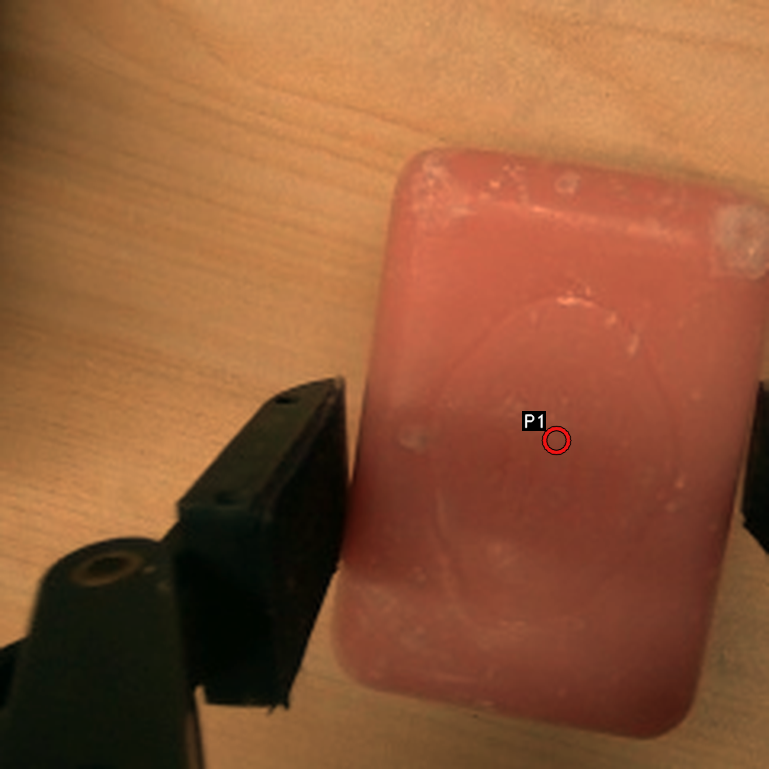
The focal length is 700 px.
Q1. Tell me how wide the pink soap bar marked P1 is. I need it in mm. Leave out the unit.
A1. 46

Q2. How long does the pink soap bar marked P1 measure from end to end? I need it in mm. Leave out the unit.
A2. 67

